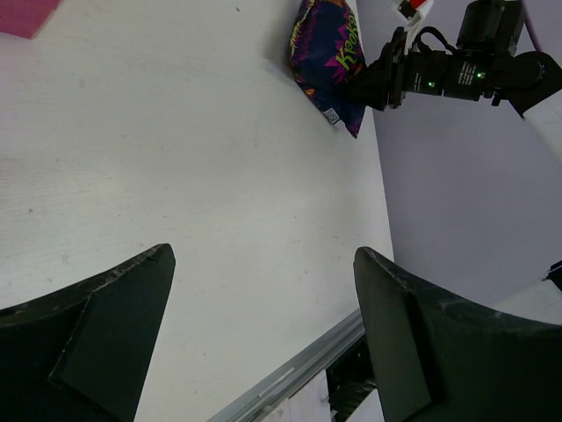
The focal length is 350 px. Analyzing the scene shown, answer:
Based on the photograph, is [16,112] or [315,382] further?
[315,382]

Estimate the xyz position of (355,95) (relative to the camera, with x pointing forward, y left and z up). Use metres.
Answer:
(0.554, -0.130, 0.192)

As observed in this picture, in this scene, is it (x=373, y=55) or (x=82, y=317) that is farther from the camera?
(x=373, y=55)

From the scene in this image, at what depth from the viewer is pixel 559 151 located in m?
0.404

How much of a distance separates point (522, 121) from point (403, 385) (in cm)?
73.4

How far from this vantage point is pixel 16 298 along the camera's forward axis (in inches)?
9.87

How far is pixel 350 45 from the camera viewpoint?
20.60 inches

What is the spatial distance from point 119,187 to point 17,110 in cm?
9.5

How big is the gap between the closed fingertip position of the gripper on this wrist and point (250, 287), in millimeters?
294

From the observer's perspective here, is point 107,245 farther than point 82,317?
Yes

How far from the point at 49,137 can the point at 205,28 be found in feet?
0.760

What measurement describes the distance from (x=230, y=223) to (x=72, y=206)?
17.5cm

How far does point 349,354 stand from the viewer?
0.580 m

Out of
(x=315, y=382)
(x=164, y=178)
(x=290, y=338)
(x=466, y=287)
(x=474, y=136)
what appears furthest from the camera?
(x=466, y=287)

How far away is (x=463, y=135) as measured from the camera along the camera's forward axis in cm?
70.6

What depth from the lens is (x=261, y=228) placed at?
45.6 cm

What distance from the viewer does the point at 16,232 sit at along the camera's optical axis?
0.254 metres

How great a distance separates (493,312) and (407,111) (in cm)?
77.0

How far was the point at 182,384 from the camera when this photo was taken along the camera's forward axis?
347 mm

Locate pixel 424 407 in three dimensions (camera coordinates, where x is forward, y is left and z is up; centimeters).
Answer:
(8.0, -3.5, -4.5)

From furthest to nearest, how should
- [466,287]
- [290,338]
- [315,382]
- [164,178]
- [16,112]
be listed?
[466,287], [315,382], [290,338], [164,178], [16,112]

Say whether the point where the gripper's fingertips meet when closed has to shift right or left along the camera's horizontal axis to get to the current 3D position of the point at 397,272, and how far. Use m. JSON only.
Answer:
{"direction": "right", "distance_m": 0.044}

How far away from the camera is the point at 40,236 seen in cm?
26.5

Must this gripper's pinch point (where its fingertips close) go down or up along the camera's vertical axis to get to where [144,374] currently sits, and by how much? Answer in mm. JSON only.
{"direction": "down", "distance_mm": 39}

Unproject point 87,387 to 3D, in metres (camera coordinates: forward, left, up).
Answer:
(0.084, 0.046, -0.042)

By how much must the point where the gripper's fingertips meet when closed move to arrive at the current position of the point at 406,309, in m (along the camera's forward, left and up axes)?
(-0.060, -0.040, -0.008)

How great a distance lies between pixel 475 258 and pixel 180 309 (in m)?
0.645
